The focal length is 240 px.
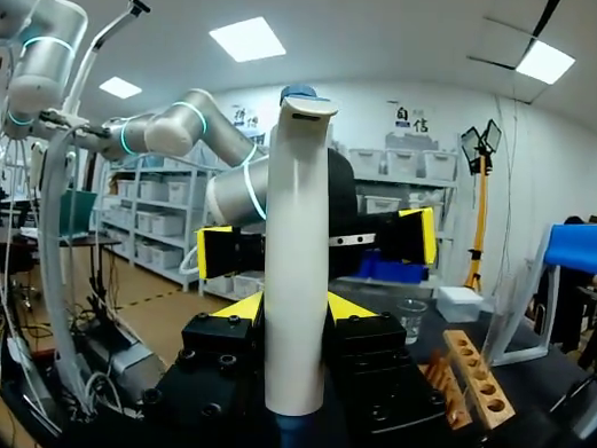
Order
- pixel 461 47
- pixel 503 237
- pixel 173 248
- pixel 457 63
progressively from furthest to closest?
pixel 173 248, pixel 503 237, pixel 457 63, pixel 461 47

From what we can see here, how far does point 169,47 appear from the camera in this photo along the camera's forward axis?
1834 mm

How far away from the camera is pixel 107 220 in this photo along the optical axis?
3287 mm

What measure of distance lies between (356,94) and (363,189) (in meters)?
1.148

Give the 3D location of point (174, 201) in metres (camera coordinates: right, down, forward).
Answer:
(-1.412, -0.244, 2.502)

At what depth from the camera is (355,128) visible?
7.975ft

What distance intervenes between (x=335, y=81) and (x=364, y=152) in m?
1.190

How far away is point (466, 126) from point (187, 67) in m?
3.369

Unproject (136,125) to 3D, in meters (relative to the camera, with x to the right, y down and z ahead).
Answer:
(-0.465, -0.274, 0.538)

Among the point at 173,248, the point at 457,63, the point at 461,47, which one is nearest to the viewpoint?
the point at 461,47

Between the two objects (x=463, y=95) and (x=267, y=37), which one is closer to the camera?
(x=267, y=37)

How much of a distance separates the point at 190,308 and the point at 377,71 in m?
3.143

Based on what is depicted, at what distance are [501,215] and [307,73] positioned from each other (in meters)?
2.717

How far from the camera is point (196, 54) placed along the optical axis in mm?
2036

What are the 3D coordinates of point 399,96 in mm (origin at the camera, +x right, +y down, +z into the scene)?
(1138, -1401, 2267)

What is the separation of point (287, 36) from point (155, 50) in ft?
5.047

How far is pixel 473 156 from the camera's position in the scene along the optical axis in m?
1.716

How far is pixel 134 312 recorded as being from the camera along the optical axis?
5.492ft

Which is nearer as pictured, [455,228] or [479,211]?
[479,211]

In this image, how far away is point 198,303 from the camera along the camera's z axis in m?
2.236

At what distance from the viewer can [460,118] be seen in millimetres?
2058

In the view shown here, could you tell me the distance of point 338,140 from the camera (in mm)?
2492

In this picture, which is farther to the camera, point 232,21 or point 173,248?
point 173,248
